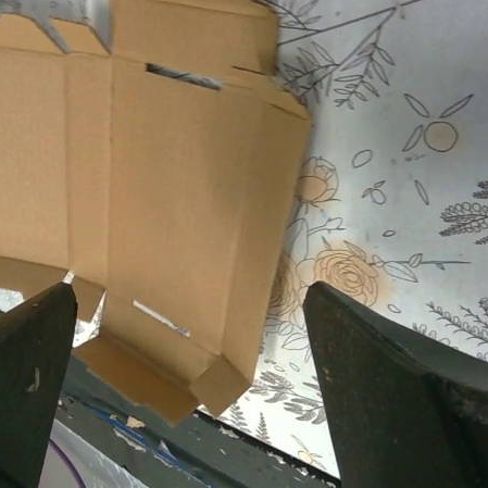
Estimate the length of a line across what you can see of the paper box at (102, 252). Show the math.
Physical size ≈ 19.4 cm
Edges: (77, 23), (118, 389)
Size in the image = √((118 − 77)² + (389 − 23)²) = 368 px
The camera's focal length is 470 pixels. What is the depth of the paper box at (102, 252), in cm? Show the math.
Depth = focal length × physical size ÷ size in the image = 470 × 19.4 ÷ 368 = 24.8 cm
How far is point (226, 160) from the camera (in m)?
0.195
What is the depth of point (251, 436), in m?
0.268
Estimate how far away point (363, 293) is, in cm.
17.7
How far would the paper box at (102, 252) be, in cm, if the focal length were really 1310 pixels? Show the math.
Depth = focal length × physical size ÷ size in the image = 1310 × 19.4 ÷ 368 = 69.1 cm
